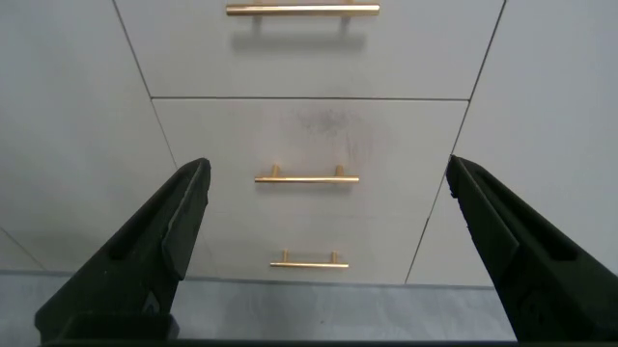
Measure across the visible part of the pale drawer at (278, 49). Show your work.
Real size: about 39.8 cm
Opposite edges: (134, 49), (486, 49)
Size in pixels = 486 - 134 = 352 px
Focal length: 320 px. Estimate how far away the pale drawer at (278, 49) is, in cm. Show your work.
Distance = focal length * real size / size in pixels = 320 * 39.8 / 352 = 36.2 cm
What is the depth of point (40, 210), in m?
0.59
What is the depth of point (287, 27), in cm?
34.1
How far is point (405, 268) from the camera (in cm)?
66.5
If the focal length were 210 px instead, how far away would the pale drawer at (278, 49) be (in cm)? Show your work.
Distance = focal length * real size / size in pixels = 210 * 39.8 / 352 = 23.7 cm
